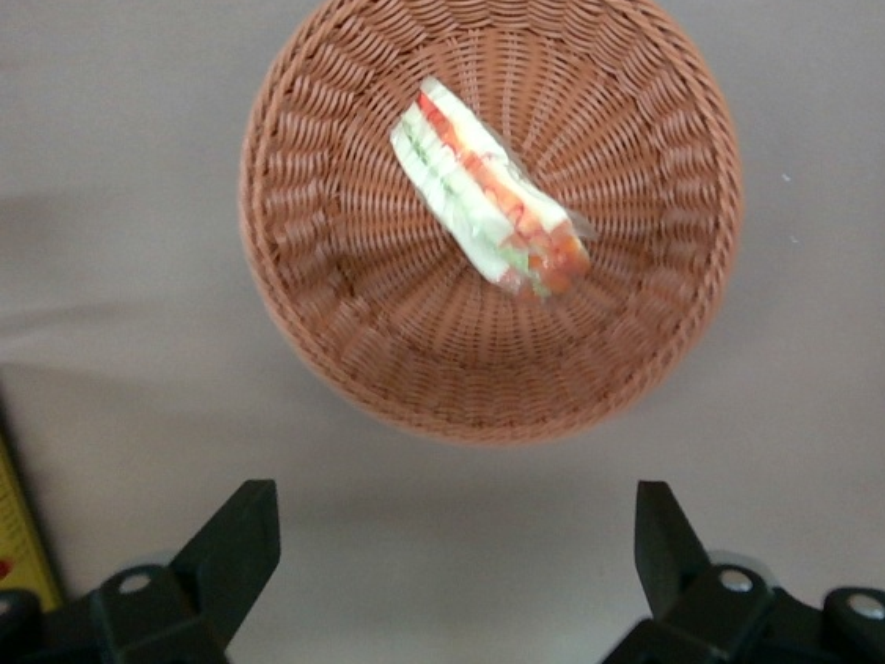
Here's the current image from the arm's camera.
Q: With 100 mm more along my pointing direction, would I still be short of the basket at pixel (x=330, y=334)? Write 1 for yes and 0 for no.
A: 1
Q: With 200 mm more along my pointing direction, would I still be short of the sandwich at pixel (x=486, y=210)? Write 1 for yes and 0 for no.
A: 0
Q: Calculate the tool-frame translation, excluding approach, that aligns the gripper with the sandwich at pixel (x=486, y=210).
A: right 3 mm / up 70 mm
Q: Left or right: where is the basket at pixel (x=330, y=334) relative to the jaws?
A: left
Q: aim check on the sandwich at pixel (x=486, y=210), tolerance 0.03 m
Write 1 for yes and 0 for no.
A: 0
